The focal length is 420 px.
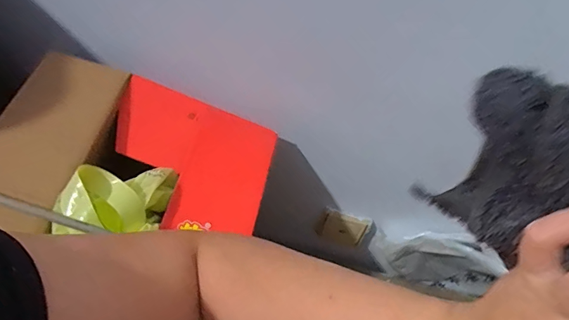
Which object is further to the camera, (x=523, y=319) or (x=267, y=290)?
(x=267, y=290)

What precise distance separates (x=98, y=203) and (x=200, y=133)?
17.0cm

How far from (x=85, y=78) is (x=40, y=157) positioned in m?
0.125

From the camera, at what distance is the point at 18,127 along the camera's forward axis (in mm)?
510

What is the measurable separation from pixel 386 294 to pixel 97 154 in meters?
0.413

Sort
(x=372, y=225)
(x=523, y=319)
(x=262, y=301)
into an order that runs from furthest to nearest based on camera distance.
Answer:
(x=372, y=225), (x=262, y=301), (x=523, y=319)

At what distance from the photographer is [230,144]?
1.895 feet

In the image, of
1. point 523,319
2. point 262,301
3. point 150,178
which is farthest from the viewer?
point 150,178

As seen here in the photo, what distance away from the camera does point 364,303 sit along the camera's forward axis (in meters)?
0.259

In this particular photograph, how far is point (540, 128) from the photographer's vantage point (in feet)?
0.608

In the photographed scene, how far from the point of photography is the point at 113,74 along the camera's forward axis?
0.526 m

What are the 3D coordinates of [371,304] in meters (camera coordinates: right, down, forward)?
(0.054, 0.090, 0.257)

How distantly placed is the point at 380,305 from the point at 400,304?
0.012 meters

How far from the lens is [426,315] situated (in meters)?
0.242

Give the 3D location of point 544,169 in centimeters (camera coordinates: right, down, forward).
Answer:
(11.7, 0.4, 18.7)

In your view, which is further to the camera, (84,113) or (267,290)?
(84,113)

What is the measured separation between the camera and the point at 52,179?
55.8cm

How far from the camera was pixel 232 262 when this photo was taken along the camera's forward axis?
300 mm

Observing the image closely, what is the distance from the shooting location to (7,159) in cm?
52.5

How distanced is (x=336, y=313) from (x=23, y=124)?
45.8 centimetres

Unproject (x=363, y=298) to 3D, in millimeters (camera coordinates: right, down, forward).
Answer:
(50, 87, 262)

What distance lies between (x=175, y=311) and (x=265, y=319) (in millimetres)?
64

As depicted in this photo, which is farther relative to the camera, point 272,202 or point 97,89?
point 272,202
